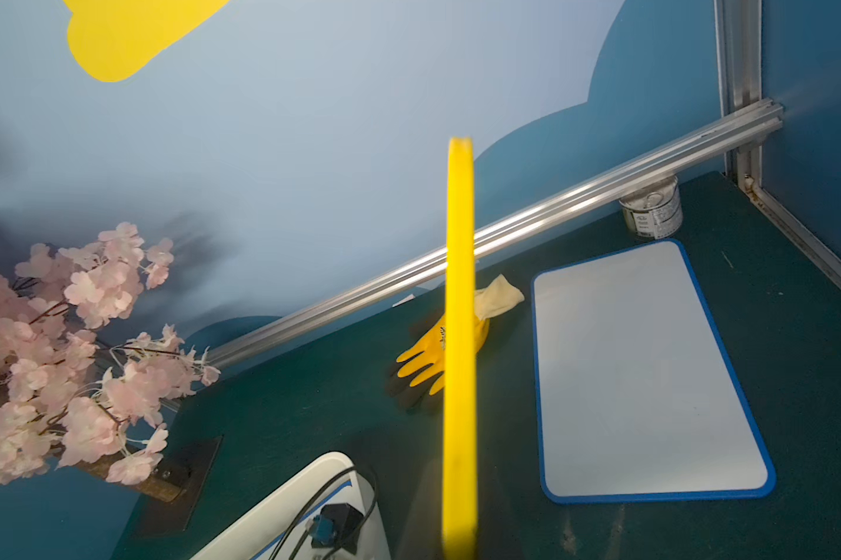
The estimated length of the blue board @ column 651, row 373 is 31.1 cm.
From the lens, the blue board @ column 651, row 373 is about 45.9 cm away.
